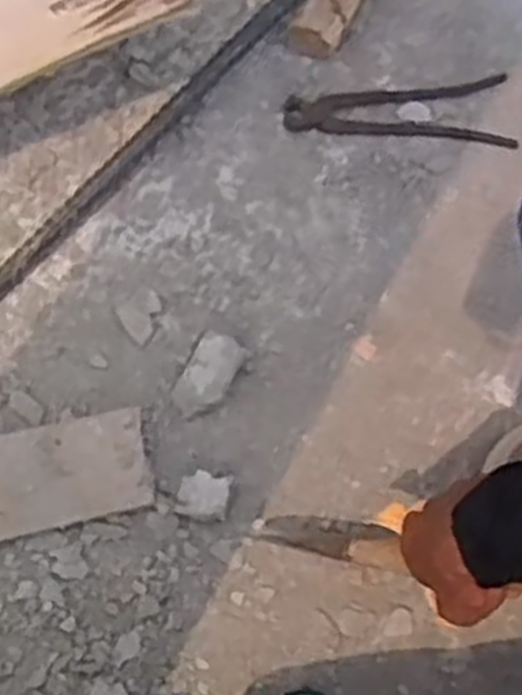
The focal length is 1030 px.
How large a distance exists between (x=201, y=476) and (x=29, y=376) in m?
0.178

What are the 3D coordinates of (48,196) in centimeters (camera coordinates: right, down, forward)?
(-19.4, -13.6, 94.7)

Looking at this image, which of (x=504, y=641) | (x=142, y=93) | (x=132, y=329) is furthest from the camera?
(x=142, y=93)

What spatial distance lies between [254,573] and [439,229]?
35.5cm

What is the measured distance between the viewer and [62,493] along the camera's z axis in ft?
2.668

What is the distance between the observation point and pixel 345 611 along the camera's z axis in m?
0.809

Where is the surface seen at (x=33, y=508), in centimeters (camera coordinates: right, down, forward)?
(-18.1, 12.9, 80.9)

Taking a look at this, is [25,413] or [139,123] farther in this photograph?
[139,123]

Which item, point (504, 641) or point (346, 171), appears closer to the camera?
point (504, 641)

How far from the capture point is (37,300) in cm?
90.3

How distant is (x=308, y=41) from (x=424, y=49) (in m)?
0.113

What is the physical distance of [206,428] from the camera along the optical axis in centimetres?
86.6

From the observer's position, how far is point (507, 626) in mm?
813

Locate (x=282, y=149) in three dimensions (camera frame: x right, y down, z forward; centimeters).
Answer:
(2.0, -18.2, 97.3)

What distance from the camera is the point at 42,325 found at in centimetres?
89.5

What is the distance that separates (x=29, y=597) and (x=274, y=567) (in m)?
0.196

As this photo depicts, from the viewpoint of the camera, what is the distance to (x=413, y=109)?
989 mm

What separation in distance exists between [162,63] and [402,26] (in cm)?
23.6

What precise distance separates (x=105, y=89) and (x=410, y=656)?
1.907 feet

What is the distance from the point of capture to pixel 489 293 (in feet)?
3.032

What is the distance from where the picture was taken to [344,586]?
0.816 metres

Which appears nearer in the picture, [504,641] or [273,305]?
[504,641]

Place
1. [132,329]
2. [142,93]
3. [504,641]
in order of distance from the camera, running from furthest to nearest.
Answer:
[142,93] → [132,329] → [504,641]
